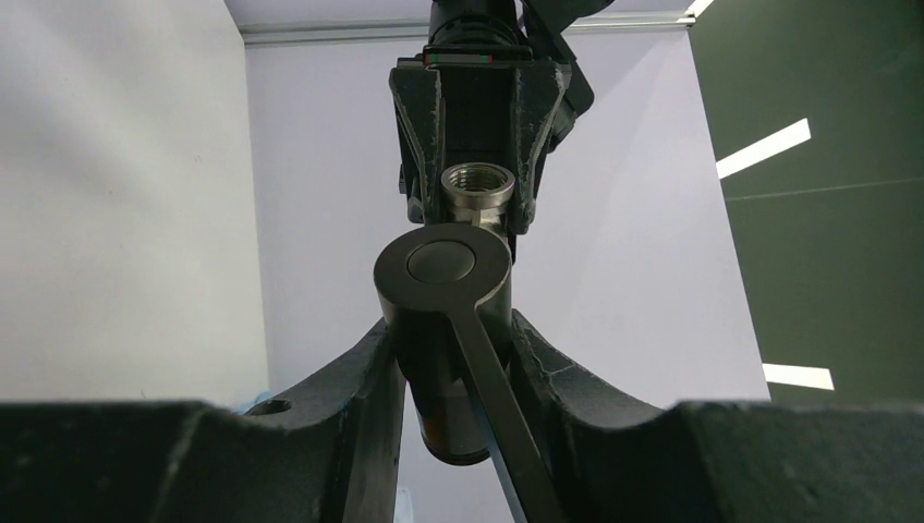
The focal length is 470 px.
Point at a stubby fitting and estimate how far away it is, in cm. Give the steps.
Position in the image: (476, 182)
Edges: (445, 194), (507, 203)
Size in the image = sqrt((507 - 445)**2 + (203 - 194)**2) = 63 px
True size ~ 2.1 cm
Depth = focal length * true size / size in the image = 470 * 2.1 / 63 = 15.7 cm
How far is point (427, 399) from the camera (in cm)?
11.0
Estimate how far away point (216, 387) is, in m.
0.539
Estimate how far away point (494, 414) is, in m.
0.078
